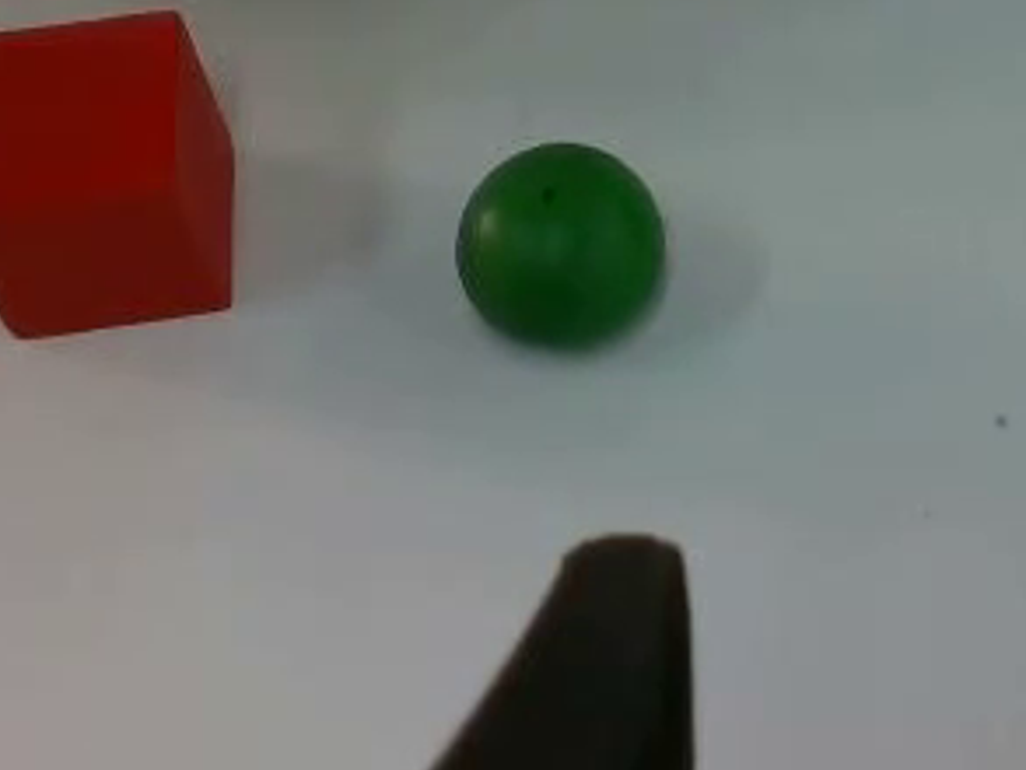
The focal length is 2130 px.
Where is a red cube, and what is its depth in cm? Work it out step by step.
Pixel: (89, 152)
Endpoints: (66, 27), (104, 326)
Size in the image = sqrt((104 - 66)^2 + (326 - 27)^2) = 301 px
Actual size ≈ 6.6 cm
Distance from the camera = focal length * actual size / size in the image = 2130 * 6.6 / 301 = 46.7 cm
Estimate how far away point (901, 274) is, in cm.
46.8
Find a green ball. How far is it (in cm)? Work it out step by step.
Pixel: (565, 243)
Endpoints: (456, 246), (663, 246)
Size in the image = 663 - 456 = 207 px
Actual size ≈ 4.3 cm
Distance from the camera = focal length * actual size / size in the image = 2130 * 4.3 / 207 = 44.2 cm
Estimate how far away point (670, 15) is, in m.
0.521
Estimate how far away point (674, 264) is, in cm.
47.3
